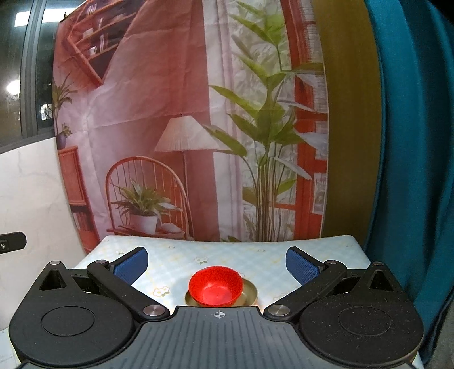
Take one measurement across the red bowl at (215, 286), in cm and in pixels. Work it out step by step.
Real span ≈ 12.2 cm
Edge pixels: (188, 286), (243, 286)
Span in the image = 243 - 188 = 55 px
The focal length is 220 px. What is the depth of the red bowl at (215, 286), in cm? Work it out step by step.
Depth = focal length × real span / span in the image = 220 × 12.2 / 55 = 48.8 cm
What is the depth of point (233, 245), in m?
0.735
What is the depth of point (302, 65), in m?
0.556
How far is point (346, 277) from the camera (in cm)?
7.4
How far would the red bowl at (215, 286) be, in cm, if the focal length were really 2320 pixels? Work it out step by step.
Depth = focal length × real span / span in the image = 2320 × 12.2 / 55 = 514.6 cm
